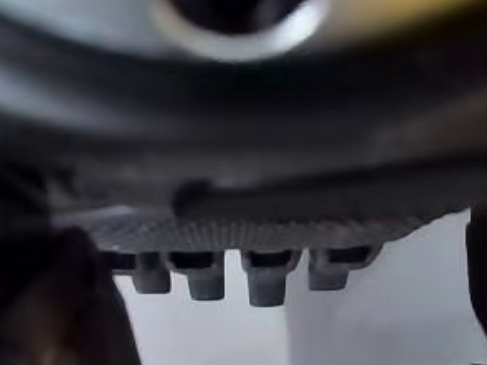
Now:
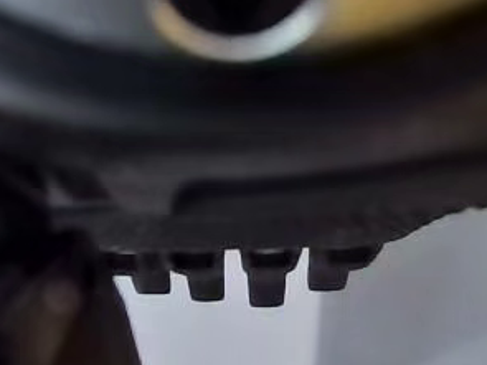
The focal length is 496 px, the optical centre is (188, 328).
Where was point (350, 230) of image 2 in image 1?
on the gripper
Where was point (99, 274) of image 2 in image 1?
on the gripper
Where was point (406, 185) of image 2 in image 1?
on the gripper
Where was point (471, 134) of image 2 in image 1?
on the gripper
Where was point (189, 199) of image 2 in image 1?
on the gripper
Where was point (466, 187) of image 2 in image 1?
on the gripper
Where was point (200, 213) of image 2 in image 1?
on the gripper
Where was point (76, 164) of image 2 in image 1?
on the gripper
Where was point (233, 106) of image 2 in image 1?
on the gripper
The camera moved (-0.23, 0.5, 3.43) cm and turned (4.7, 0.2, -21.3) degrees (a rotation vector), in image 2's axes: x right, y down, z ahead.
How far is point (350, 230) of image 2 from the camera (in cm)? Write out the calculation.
Match in image 1: it moves with the camera, so can't triangulate
Depth by eye: about 7.3 cm
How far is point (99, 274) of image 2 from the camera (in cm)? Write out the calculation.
Match in image 1: it moves with the camera, so can't triangulate
Depth by eye: about 6.8 cm
